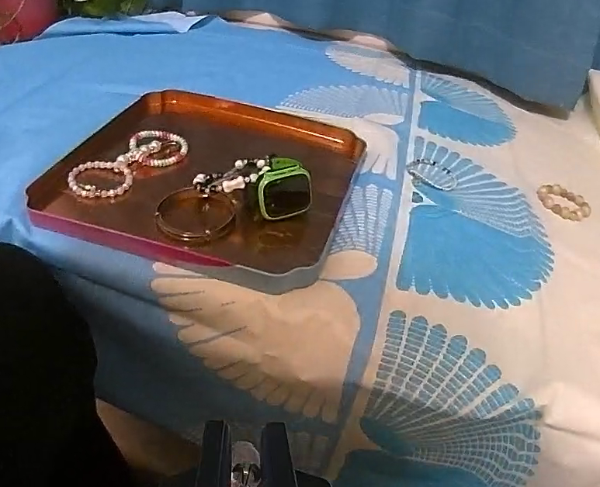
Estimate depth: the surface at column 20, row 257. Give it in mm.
312 millimetres.

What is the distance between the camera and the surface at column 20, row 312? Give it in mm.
282 millimetres.

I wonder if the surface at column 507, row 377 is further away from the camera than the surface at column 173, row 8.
No.

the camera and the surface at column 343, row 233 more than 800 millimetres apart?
No.

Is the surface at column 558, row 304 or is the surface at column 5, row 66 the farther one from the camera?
The surface at column 5, row 66.

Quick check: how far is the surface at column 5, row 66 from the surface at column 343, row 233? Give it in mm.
562 millimetres.

